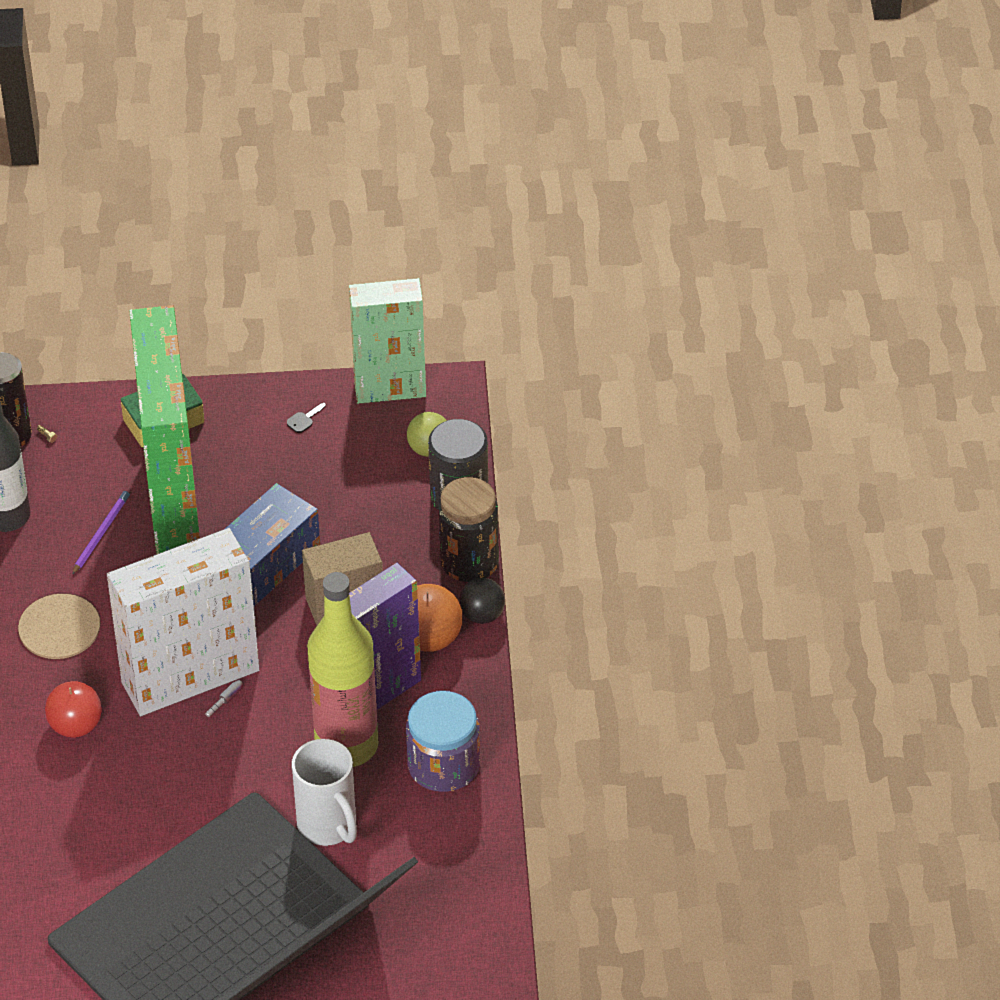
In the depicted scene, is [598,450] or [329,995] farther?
[598,450]

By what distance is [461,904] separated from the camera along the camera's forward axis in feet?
14.53

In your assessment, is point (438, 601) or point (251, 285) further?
point (251, 285)

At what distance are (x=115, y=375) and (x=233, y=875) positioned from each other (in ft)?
6.15

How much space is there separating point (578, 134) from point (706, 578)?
100.7 centimetres

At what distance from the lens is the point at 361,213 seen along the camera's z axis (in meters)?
6.42

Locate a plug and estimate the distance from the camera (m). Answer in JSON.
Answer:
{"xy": [226, 696], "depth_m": 4.616}

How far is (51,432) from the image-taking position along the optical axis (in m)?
4.90

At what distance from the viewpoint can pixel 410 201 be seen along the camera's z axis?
643.5 centimetres

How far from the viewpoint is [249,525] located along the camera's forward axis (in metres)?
4.71

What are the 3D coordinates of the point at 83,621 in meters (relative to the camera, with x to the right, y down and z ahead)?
(-0.513, 0.150, 4.706)

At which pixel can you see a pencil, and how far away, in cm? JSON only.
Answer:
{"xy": [101, 531], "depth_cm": 479.4}

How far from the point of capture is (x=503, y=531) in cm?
595.4

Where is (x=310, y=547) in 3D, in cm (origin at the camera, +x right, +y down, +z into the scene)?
(-23.6, 5.9, 476.6)

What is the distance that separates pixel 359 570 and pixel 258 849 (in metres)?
0.38

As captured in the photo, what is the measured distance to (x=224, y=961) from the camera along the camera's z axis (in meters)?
4.36

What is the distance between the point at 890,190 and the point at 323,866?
2368 mm

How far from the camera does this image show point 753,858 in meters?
5.54

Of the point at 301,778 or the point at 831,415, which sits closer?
the point at 301,778
